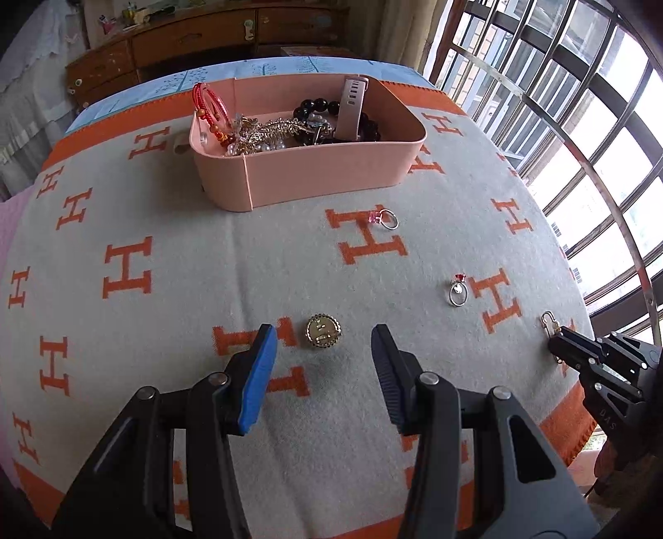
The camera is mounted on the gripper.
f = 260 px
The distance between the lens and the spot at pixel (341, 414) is 118 millimeters.
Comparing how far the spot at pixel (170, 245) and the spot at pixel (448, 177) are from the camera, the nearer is the spot at pixel (170, 245).
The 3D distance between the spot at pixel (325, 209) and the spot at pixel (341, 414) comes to 133 millimeters.
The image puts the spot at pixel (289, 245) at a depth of 162 millimeters.
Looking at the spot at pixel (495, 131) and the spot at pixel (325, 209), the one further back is the spot at pixel (495, 131).
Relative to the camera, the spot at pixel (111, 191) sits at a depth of 166 millimeters.
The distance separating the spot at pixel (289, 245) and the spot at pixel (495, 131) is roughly 1586 millimeters.
